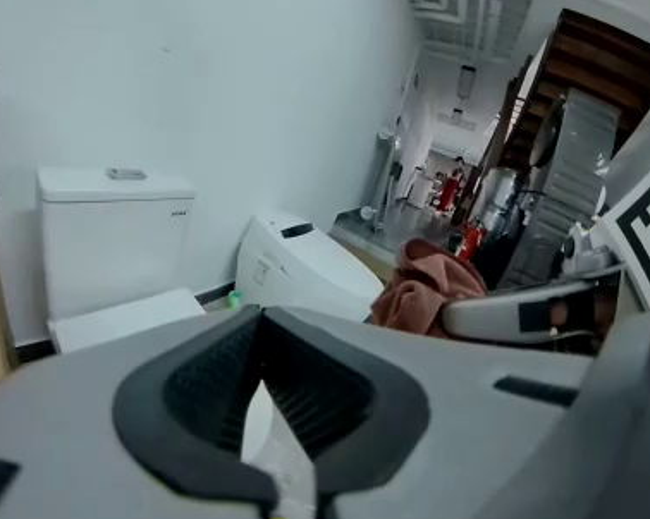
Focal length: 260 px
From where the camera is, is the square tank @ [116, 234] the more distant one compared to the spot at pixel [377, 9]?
No
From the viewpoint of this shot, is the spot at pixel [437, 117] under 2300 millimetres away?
No
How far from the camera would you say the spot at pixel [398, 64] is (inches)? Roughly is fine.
Depth: 80 inches.
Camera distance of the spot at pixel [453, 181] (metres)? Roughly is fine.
Around 4.03 metres.
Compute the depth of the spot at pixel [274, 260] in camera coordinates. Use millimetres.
I'd estimate 1079 millimetres.
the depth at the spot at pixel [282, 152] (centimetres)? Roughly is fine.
115 centimetres, roughly.
